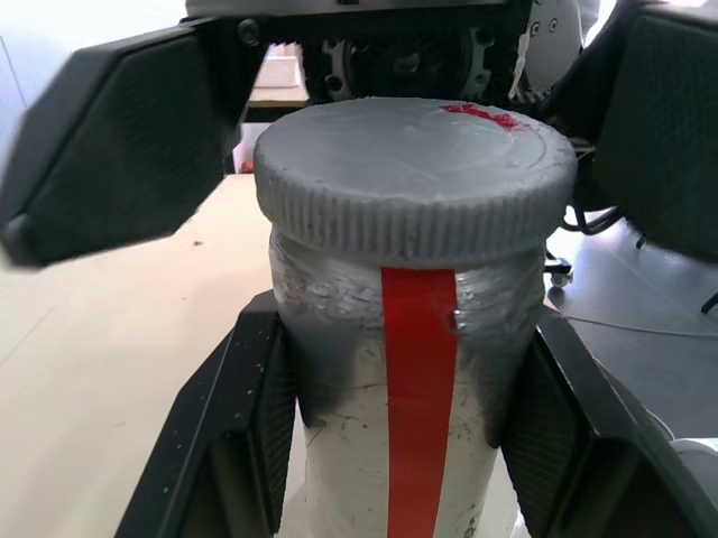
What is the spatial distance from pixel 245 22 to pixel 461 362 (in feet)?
0.251

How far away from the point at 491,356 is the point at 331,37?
0.075 metres

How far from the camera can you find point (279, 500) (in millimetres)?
73

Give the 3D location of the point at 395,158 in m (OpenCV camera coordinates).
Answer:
(0.005, -0.016, 0.062)

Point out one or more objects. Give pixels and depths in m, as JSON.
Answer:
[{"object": "lid", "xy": [415, 167], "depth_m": 0.060}, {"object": "silvery-grey jar", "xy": [336, 448], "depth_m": 0.076}]

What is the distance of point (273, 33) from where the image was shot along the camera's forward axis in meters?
0.092

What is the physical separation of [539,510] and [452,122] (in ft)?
0.208

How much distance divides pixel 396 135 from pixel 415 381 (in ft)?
0.124

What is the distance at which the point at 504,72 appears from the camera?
4.04 inches

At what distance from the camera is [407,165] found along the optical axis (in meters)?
0.061

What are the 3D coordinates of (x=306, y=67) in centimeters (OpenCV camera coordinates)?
(-1.3, -5.0, 10.9)

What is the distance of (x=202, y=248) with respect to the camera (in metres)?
0.404

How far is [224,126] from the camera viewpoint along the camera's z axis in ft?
0.286

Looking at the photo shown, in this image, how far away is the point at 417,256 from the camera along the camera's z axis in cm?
5.5

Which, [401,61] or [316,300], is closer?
[316,300]

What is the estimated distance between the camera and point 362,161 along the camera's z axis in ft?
0.201

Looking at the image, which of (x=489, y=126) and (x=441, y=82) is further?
(x=441, y=82)
